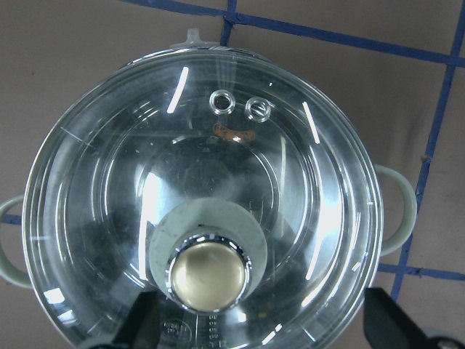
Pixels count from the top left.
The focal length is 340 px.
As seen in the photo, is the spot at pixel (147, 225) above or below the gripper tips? Above
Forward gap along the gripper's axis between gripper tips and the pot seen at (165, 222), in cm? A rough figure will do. About 3 cm
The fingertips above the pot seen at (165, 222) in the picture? No
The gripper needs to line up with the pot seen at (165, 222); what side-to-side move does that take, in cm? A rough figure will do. Left 5 cm
